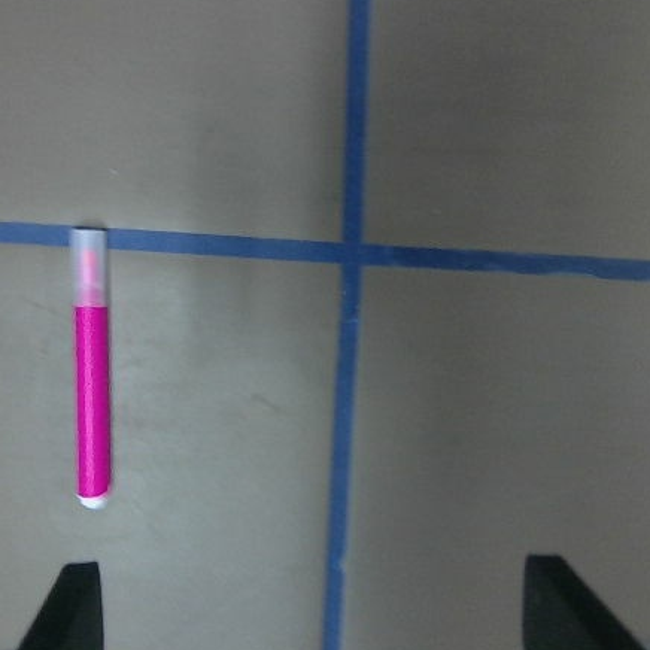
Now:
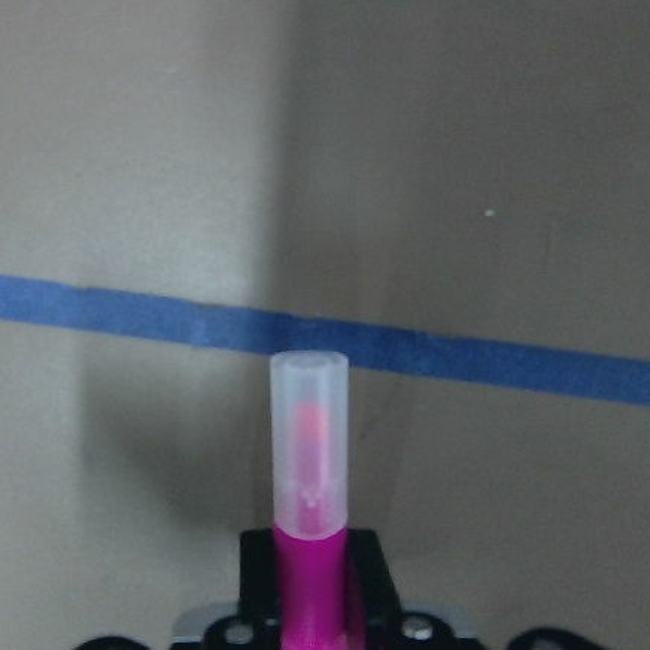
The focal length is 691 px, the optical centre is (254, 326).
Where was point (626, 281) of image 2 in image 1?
[185, 199]
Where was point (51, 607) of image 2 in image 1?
out of view
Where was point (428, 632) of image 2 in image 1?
on the gripper
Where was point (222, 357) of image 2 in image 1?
[9, 249]
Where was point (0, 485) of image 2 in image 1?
out of view
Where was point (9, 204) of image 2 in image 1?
out of view
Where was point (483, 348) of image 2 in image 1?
[127, 235]
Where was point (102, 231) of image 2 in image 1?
out of view
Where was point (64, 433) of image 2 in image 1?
out of view
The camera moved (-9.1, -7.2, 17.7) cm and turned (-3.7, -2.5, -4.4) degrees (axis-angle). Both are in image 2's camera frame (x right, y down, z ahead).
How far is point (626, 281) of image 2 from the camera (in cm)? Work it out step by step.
In image 1: (185, 199)
Lens distortion: small
With the camera's turn undone = (185, 199) rotated by (3.7, 2.5, 4.4) degrees = (226, 149)
Parallax in x = 226 - 626 = -400 px
Pixels from centre = 226 - 254 = -28 px
Depth = (focal length × move right - pixels from centre × move ahead) / parallax = (691 × (-9.1) - (-28) × 17.7) / (-400) = (-6288.1 - (-495.6)) / (-400) = -5792.5 / (-400) = 14.5 cm
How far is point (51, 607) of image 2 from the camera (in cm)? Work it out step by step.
In image 1: out of view, so can't triangulate
Depth ≈ 16.6 cm
